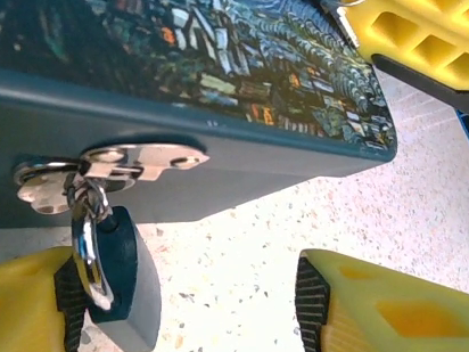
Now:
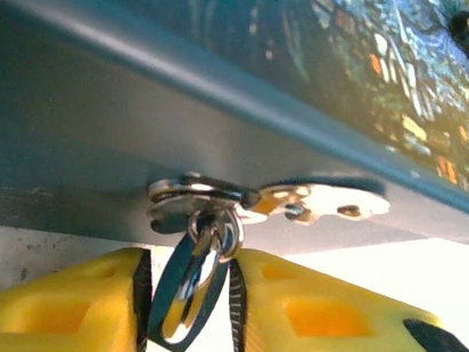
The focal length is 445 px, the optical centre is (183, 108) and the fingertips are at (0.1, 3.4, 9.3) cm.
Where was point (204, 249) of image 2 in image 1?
[79, 218]
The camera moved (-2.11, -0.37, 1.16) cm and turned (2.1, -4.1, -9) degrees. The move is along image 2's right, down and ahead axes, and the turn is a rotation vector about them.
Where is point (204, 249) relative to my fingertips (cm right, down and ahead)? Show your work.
Same point in image 1: (79, 218)
Lens distortion: small
With the camera's turn undone = (79, 218) rotated by (-2.1, 4.1, 9) degrees = (94, 218)
Parallax in x = 94 − 204 = -110 px
Pixels from centre = 94 − 183 = -89 px
Depth = (focal length × move right − pixels from centre × move ahead) ÷ parallax = (445 × (-2.11) − (-89) × 1.16) ÷ (-110) = (-938.95 − (-103.24)) ÷ (-110) = -835.71 ÷ (-110) = 7.6 cm
Right of the camera = (x − centre x) × depth ÷ focal length = (204 − 183) × 7.6 ÷ 445 = 0.4 cm
Down from the camera = (y − centre y) × depth ÷ focal length = (249 − 108) × 7.6 ÷ 445 = 2.4 cm
From the fingertips = (right, down, depth) − fingertips = (0.4, 2.4, 7.6) − (0.1, 3.4, 9.3) = (0.3, -1.0, -1.7) cm
Would closing now pinch that exact spot? maybe
